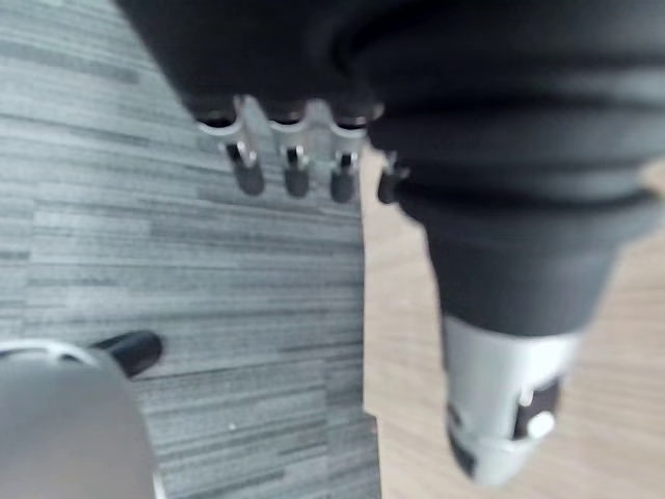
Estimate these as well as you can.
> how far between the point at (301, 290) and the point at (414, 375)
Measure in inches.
The direct distance between the point at (301, 290) and the point at (414, 375) works out to 10 inches.
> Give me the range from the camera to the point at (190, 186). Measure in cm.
The point at (190, 186) has a depth from the camera of 57 centimeters.
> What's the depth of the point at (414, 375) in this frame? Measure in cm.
The distance from the camera to the point at (414, 375) is 56 centimeters.
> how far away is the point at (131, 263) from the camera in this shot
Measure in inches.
From the viewpoint of this photo, the point at (131, 263) is 20 inches away.
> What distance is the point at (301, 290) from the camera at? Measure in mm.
Looking through the camera, the point at (301, 290) is about 635 millimeters away.
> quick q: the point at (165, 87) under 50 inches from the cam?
Yes.
